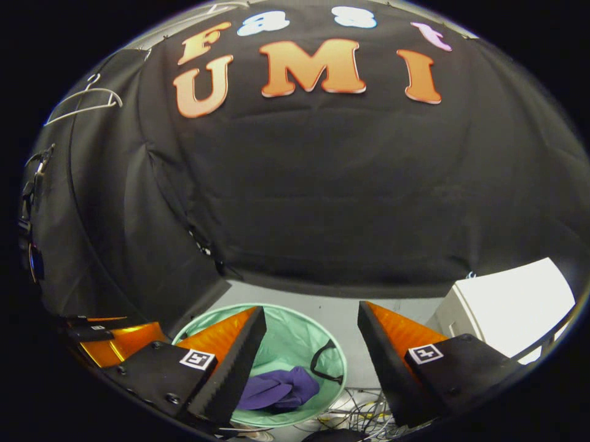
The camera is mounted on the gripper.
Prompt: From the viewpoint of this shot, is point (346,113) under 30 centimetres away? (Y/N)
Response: N.

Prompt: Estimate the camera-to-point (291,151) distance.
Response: Approx. 68.7 centimetres.

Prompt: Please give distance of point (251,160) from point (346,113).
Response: Approx. 41.4 centimetres.

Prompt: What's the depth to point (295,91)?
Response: Approx. 55.5 centimetres.

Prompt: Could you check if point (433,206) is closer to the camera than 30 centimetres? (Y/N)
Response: N.

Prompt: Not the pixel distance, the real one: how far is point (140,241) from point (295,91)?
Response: Approx. 102.1 centimetres.

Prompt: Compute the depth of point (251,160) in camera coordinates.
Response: Approx. 73.4 centimetres.

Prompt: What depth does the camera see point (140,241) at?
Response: Approx. 76.2 centimetres.

